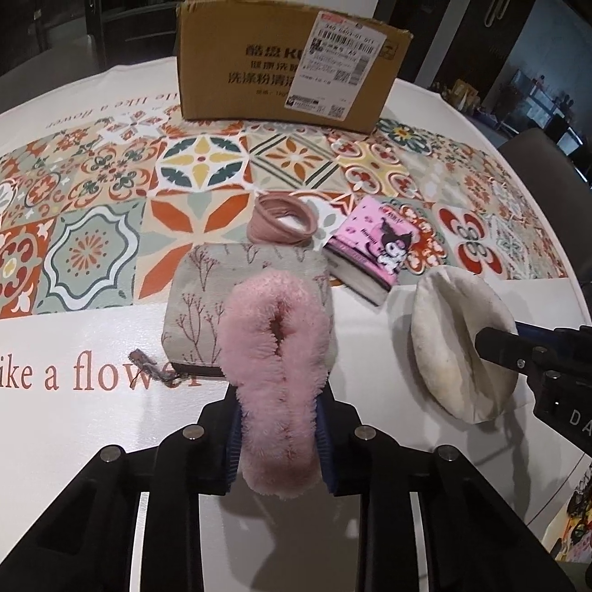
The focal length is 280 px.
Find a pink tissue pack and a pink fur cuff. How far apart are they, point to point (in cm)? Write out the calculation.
Pink tissue pack: at (366, 251), depth: about 17.0 cm
Pink fur cuff: at (275, 323), depth: about 9.9 cm
Difference in the image plane: about 7.1 cm
Depth difference = 17.0 - 9.9 = 7.1 cm
Total distance = sqrt(difference in the image plane^2 + depth difference^2) = sqrt(7.1^2 + 7.1^2) = 10.0 cm
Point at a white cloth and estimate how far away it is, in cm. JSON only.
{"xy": [455, 303], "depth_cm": 13.9}
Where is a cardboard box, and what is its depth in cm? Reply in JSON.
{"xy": [245, 81], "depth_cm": 21.3}
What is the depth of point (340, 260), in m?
0.17
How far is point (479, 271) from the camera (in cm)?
22.1
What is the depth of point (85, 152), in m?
0.22
